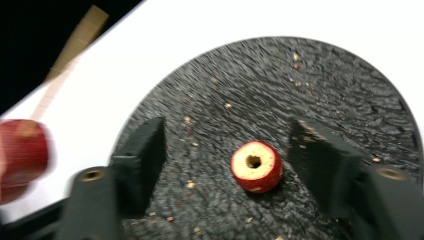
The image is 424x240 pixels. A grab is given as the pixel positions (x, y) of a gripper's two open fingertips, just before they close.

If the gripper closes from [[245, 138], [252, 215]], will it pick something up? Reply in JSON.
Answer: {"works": true}

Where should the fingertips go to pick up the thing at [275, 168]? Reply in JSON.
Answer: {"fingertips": [[222, 191], [296, 150]]}

